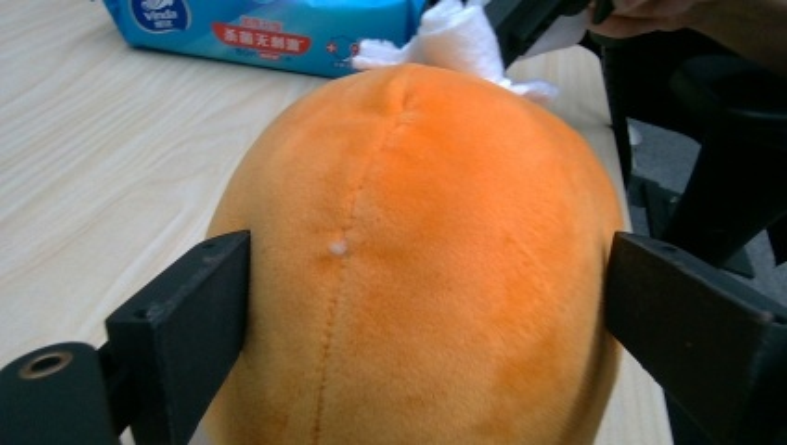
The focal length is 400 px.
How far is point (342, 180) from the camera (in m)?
0.080
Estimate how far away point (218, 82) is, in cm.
26.2
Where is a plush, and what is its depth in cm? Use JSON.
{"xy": [418, 195], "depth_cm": 7.7}
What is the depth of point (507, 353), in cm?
7.4
